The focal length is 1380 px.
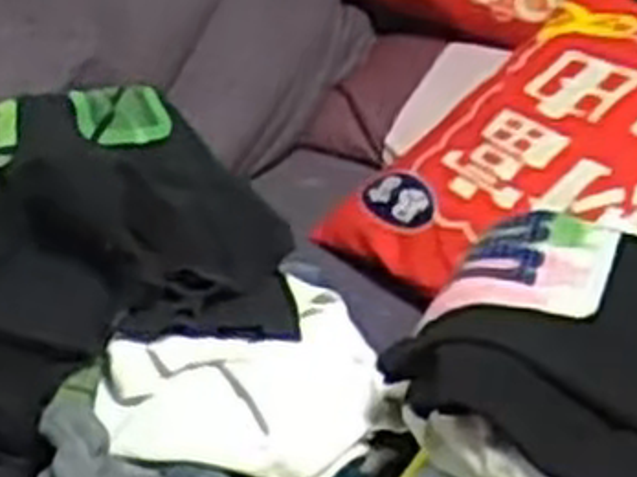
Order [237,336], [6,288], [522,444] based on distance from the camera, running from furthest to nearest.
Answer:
[237,336] > [6,288] > [522,444]

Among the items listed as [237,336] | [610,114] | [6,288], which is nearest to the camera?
[6,288]

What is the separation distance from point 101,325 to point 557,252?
0.939 feet

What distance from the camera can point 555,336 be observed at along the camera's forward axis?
0.79 m

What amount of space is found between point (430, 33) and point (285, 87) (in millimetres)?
154

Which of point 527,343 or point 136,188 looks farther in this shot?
point 136,188

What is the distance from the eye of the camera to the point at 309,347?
90.3cm

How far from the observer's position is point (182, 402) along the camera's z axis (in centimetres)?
86.7

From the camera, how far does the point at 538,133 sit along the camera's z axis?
108.3 cm

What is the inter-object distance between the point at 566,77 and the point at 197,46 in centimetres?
31.1

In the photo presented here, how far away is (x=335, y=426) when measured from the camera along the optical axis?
0.84m

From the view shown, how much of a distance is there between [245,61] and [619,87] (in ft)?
1.08

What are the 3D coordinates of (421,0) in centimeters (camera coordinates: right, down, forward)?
(9.6, -22.4, 130.4)

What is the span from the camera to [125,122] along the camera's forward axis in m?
0.92

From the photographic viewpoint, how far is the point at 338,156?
1.27m

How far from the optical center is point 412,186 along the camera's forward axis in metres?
1.10

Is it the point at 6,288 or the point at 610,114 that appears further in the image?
the point at 610,114

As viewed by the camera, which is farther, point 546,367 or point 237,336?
point 237,336

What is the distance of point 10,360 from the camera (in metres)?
0.81

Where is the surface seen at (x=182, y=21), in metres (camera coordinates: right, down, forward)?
(-0.115, -0.185, 1.163)

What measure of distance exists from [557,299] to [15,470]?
0.33m

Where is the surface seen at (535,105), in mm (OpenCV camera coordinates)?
(170, -106, 1109)

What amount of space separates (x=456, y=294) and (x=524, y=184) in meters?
0.23
